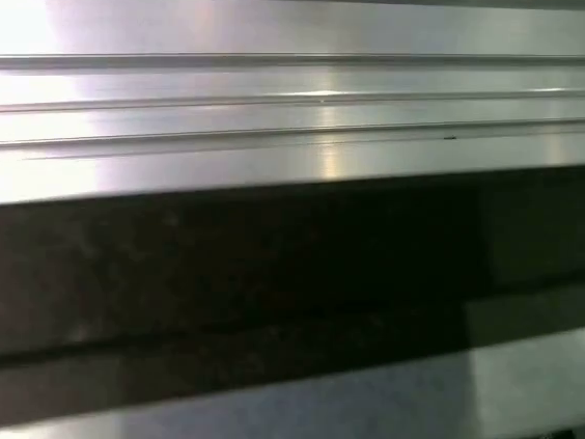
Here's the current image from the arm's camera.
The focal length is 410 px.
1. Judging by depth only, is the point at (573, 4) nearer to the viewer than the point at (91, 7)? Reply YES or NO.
NO.
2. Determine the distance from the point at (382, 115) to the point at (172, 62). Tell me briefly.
Around 11.4 cm, point to point.
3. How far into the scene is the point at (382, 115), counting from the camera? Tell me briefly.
Around 22.8 cm.
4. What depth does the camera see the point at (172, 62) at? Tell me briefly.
Maybe 19.7 cm.
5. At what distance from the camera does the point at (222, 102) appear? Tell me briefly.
Depth: 20.6 cm.
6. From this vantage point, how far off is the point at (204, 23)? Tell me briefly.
20.2 cm or so.
